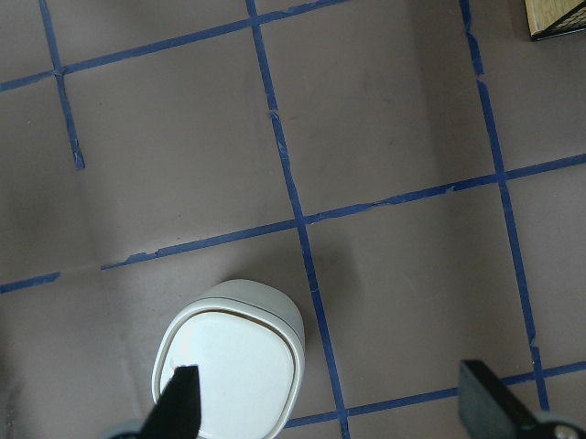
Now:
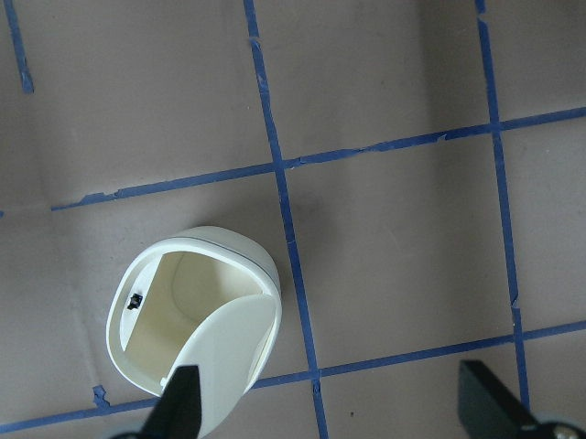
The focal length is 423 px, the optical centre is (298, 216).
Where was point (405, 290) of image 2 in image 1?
[424, 332]
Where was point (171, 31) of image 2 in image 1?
[201, 109]
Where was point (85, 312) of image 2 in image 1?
[132, 360]
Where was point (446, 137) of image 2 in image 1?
[454, 189]
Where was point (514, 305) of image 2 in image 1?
[532, 344]
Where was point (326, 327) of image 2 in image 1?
[351, 370]
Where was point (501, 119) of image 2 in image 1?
[506, 169]
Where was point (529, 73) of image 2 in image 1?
[530, 125]
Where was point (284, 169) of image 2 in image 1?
[305, 224]
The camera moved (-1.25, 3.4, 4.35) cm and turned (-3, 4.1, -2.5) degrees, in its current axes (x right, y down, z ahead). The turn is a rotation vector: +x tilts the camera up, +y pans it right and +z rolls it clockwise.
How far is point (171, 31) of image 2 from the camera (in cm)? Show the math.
Same point in image 1: (201, 109)
Lens distortion: small
Without the rotation = (201, 109) rotated by (3, -4.1, 2.5) degrees = (172, 78)
Shift in y = 78 - 31 = 47 px
Pixels from centre = 78 - 216 = -138 px
Depth = (focal length × move down - pixels from centre × move ahead) / shift = (423 × 3.4 - (-138) × 4.35) / 47 = (1438.2 - (-600.3)) / 47 = 2038.5 / 47 = 43.4 cm
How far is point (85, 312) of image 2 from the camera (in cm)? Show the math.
Same point in image 1: (132, 360)
Lens distortion: small
Without the rotation = (132, 360) rotated by (3, -4.1, 2.5) degrees = (93, 332)
Shift in y = 332 - 312 = 20 px
Pixels from centre = 332 - 216 = 116 px
Depth = (focal length × move down - pixels from centre × move ahead) / shift = (423 × 3.4 - 116 × 4.35) / 20 = (1438.2 - 504.6) / 20 = 933.6 / 20 = 46.7 cm
